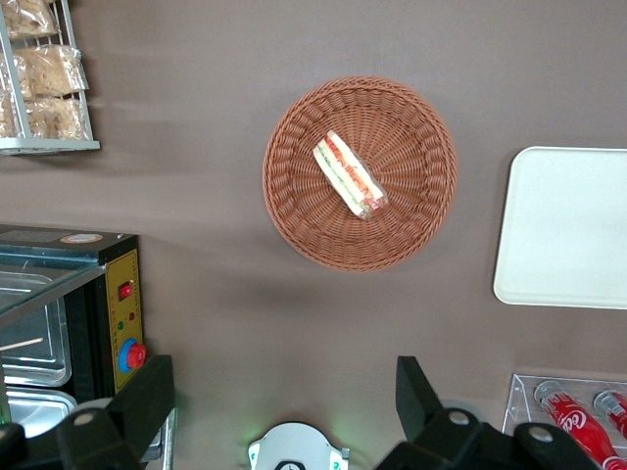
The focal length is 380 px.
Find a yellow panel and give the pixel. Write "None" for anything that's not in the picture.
[122, 312]
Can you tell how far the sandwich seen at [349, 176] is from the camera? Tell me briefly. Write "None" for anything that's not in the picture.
From where the picture was taken, the sandwich seen at [349, 176] is about 531mm away.
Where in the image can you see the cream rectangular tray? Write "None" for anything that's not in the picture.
[563, 224]
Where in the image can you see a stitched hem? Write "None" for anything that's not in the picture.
None
